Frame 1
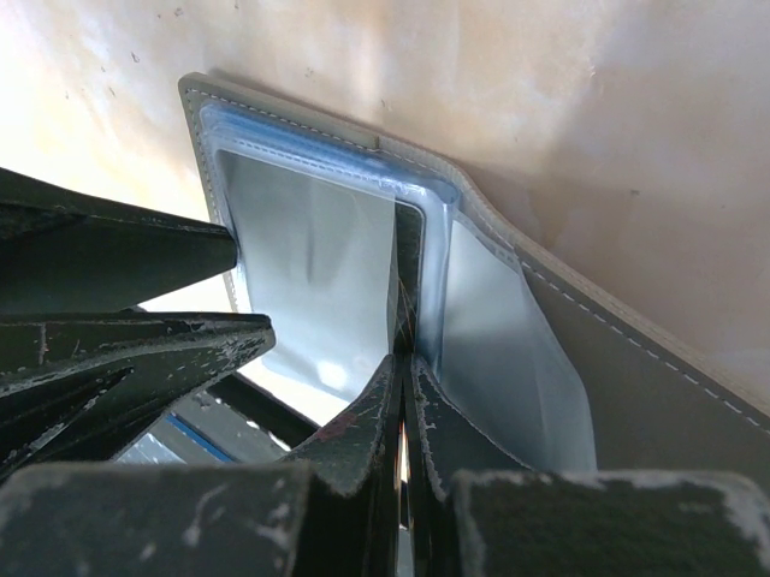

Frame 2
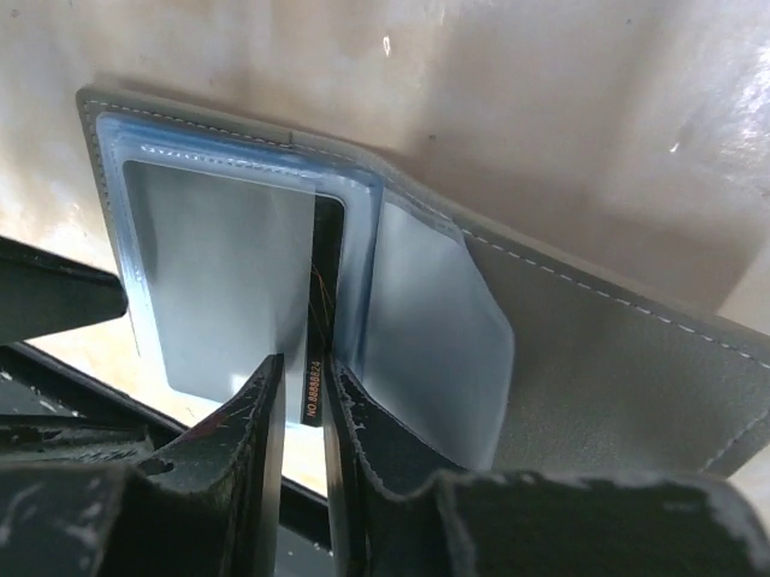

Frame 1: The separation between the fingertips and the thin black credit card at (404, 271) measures 36 mm.
